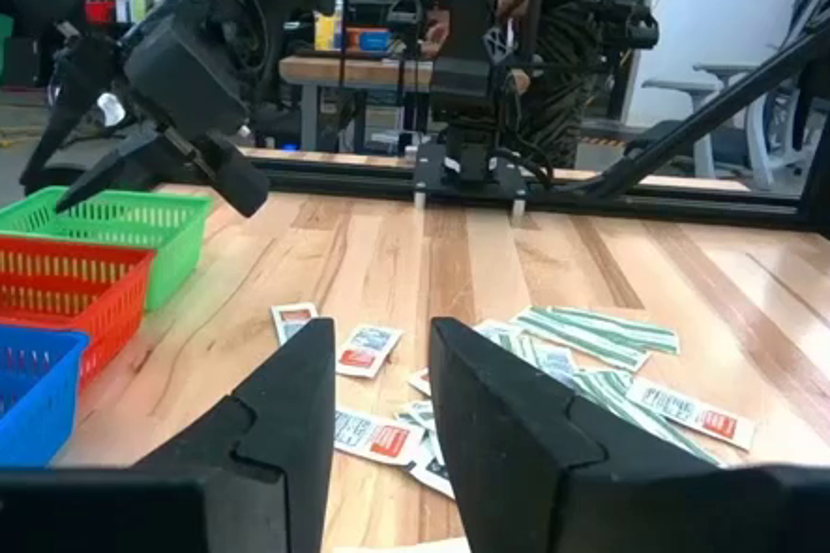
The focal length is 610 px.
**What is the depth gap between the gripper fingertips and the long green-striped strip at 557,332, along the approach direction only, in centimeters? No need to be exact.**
Approximately 29 cm.

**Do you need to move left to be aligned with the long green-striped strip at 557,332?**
No.

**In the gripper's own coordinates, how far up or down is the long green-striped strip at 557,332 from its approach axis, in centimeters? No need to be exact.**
15 cm down.

